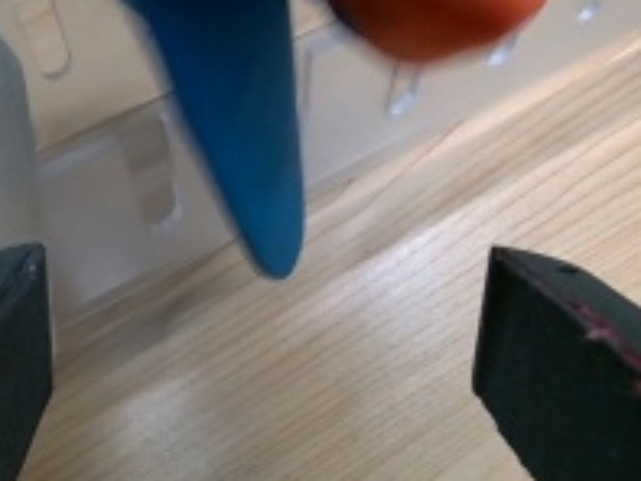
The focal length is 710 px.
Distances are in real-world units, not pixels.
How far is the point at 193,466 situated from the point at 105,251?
2.31 inches

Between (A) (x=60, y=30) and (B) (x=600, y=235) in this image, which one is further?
(B) (x=600, y=235)

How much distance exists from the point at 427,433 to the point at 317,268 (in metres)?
0.055

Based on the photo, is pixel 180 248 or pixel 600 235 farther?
pixel 600 235

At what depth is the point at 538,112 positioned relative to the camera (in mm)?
256

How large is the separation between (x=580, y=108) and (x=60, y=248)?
18.5cm

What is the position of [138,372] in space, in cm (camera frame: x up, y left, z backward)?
(-3.5, 4.9, -18.4)

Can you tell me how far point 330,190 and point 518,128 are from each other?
7.1 centimetres

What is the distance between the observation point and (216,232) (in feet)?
0.660

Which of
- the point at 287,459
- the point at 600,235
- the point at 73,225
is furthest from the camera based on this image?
the point at 600,235

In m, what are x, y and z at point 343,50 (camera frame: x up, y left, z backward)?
(0.045, -0.005, -0.171)

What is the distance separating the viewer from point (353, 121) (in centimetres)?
20.2

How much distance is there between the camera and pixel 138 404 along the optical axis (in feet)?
0.590

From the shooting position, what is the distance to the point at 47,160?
137 millimetres

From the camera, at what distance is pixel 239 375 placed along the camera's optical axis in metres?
0.189

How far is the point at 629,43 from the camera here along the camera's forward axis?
28.1 centimetres

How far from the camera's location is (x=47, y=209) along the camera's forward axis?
0.146 m

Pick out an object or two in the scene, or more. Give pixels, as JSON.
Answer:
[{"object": "clear slotted rack", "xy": [421, 92]}]
